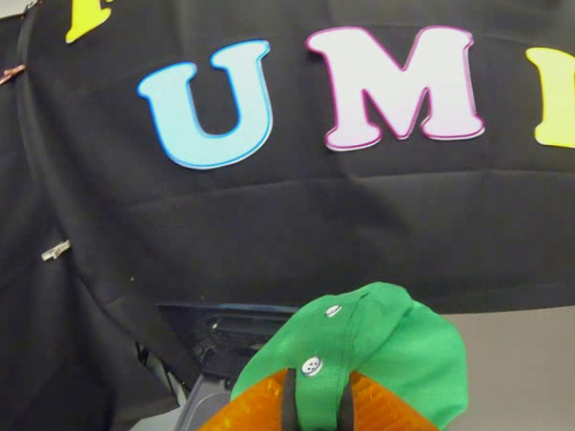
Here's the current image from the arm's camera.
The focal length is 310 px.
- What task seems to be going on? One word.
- Laundry
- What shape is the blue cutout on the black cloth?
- Letter U
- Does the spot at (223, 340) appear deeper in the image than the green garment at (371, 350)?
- yes
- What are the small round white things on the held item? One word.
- Buttons
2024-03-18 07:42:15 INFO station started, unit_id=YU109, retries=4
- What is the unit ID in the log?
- YU109
